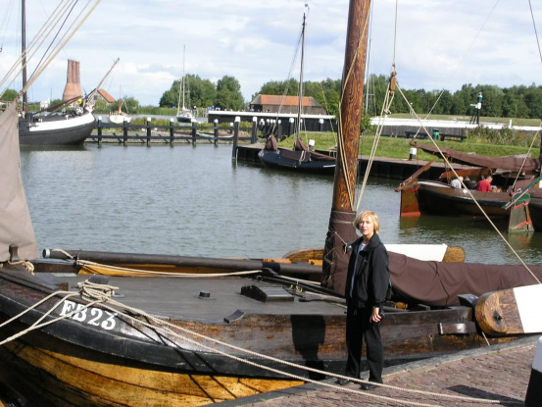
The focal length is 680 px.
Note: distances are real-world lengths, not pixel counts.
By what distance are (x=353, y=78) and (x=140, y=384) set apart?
161 inches

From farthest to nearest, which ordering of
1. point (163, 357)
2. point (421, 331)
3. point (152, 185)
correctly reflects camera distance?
point (152, 185) > point (421, 331) > point (163, 357)

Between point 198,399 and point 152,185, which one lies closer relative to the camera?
point 198,399

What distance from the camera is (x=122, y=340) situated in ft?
19.6

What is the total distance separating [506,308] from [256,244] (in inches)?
446

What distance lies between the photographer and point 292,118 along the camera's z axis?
6844 centimetres

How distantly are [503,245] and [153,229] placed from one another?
34.6 ft

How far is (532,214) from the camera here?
23105mm

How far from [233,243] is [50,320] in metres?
12.6

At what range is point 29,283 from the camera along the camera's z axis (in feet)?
20.6

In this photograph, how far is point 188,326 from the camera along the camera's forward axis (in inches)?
247

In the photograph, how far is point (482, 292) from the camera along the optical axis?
8.24 meters

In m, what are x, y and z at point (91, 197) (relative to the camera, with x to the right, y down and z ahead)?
(-7.09, -0.23, 27.00)

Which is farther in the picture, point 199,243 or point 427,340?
point 199,243

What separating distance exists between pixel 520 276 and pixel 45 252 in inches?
230

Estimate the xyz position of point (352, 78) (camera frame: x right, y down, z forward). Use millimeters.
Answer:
(935, -1431, 7876)

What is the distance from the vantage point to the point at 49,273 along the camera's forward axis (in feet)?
26.1

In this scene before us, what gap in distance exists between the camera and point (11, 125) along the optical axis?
7.09 meters

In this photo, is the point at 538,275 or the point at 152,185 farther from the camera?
the point at 152,185

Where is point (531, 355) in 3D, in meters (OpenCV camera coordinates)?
(2.81, 1.64, 7.37)

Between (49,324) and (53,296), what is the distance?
0.26m

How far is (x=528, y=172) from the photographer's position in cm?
2624

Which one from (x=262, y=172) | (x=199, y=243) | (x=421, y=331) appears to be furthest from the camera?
(x=262, y=172)
